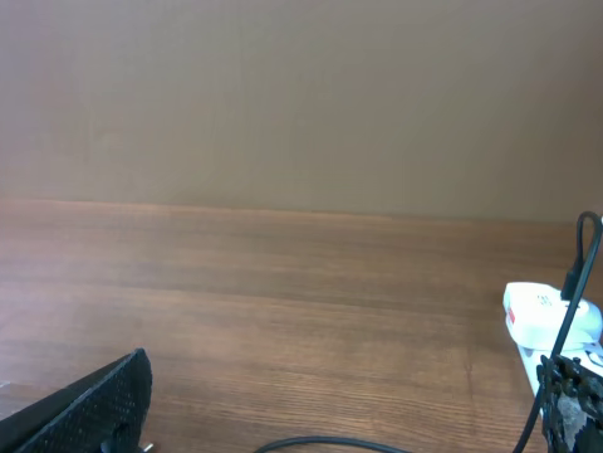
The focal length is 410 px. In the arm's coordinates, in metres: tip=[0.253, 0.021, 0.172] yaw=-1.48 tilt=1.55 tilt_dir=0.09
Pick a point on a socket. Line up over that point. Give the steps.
Socket: pixel (550, 313)
Where the gripper would land: below the picture
Error right in the picture ≈ 0.164 m
Error up in the picture ≈ 0.194 m
Picture right, in the arm's axes = (cos(yaw), sin(yaw)) = (cos(-1.48), sin(-1.48)) = (0.091, -0.996)
Picture up, in the arm's axes = (-sin(yaw), cos(yaw)) = (0.996, 0.091)
Move = error right × picture right + error up × picture up = 0.164 × (0.091, -0.996) + 0.194 × (0.996, 0.091) = (0.208, -0.146) m
New position = tip + move = (0.253, 0.021) + (0.208, -0.146) = (0.461, -0.125) m
Distance to move = √(0.208² + (-0.146)²) = 0.254 m
Lined up already (within 0.02 m)? 0.254 ≥ 0.02, so no
